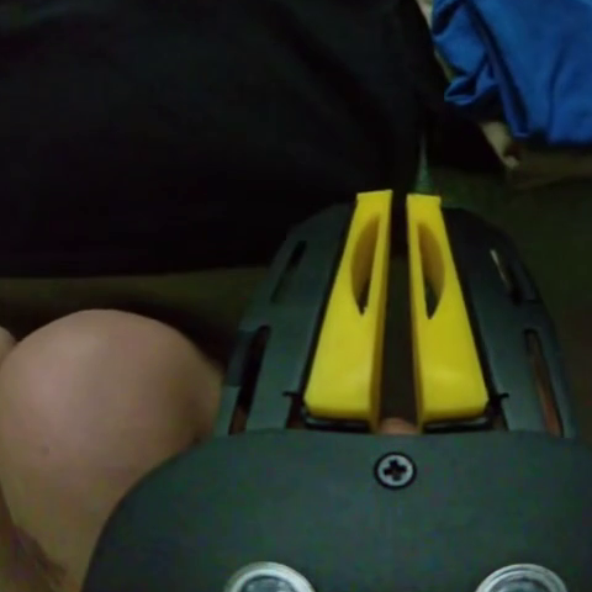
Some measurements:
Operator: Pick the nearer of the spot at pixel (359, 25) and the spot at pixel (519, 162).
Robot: the spot at pixel (519, 162)
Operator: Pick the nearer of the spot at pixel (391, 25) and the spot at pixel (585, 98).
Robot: the spot at pixel (585, 98)
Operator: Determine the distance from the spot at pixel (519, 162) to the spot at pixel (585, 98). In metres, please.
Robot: 0.069 metres
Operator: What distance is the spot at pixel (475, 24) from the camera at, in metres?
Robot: 0.140 metres
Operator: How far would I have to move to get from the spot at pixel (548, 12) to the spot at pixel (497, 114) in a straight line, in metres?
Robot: 0.094 metres
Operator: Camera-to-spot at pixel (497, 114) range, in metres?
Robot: 0.145 metres
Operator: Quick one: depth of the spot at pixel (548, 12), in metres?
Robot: 0.126 metres
